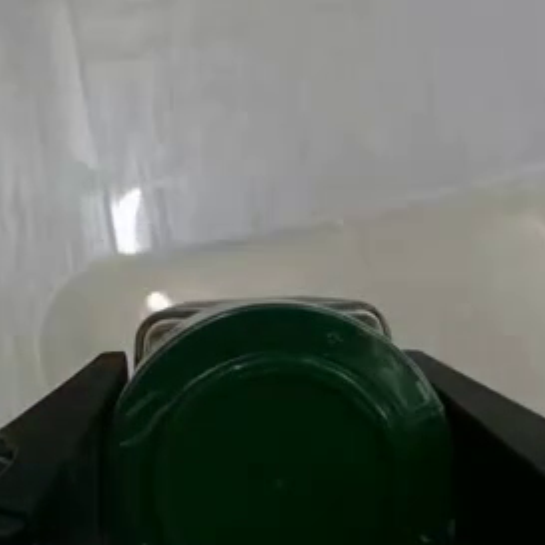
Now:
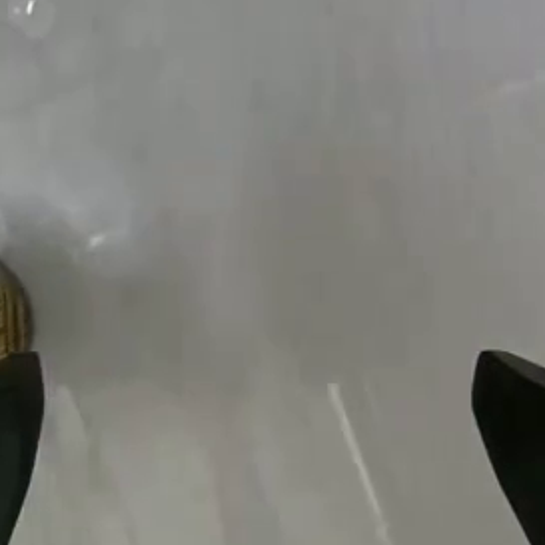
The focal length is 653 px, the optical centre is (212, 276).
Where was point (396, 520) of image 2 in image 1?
out of view
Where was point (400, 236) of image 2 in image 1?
out of view
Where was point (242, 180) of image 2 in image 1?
out of view
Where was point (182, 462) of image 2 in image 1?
out of view
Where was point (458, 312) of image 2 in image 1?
out of view
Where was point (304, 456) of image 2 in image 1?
out of view
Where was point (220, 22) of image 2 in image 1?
out of view
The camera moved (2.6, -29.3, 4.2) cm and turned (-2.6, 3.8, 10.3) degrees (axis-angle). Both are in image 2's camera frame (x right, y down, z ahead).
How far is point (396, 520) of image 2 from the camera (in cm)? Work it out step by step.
Match in image 1: out of view, so can't triangulate
Depth by eye ≈ 21.0 cm
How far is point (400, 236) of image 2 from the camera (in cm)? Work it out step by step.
Match in image 1: out of view, so can't triangulate
Depth by eye ≈ 20.6 cm
